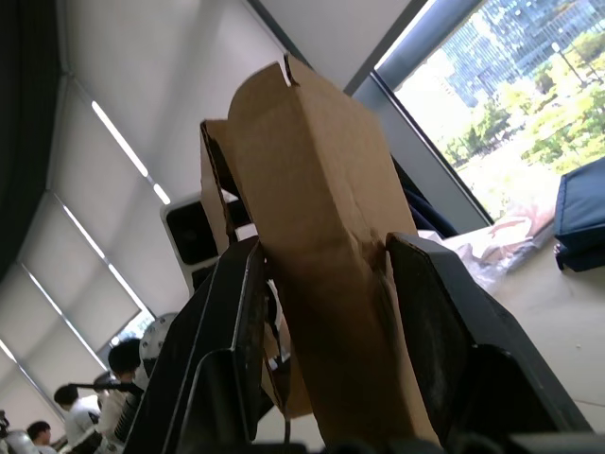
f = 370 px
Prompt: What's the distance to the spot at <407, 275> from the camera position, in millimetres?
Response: 85 millimetres

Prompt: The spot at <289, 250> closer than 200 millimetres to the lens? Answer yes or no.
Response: Yes

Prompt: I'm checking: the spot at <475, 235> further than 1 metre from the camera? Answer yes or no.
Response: No

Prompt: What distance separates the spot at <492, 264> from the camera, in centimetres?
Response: 54.8 centimetres

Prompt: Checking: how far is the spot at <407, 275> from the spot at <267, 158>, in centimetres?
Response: 4.5 centimetres

